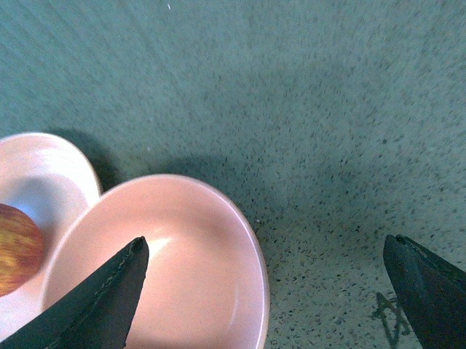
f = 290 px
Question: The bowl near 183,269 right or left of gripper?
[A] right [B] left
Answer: [B]

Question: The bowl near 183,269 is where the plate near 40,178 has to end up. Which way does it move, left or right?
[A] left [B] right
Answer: [B]

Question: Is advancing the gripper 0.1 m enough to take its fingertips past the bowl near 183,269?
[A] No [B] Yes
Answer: [B]

